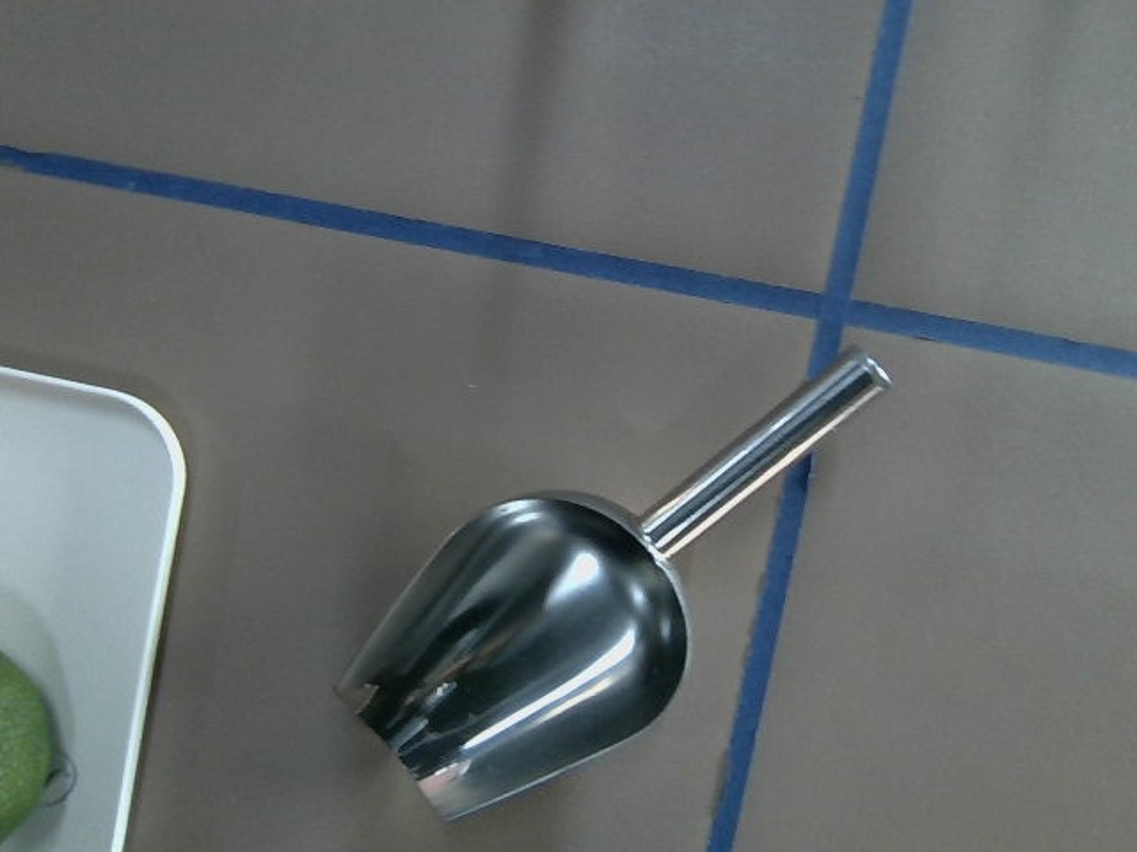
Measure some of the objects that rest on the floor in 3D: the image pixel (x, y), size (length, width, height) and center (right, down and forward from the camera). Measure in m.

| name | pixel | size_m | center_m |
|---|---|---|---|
| metal scoop | [548, 631] | [0.226, 0.095, 0.056] | [0.015, 0.055, 0.301] |

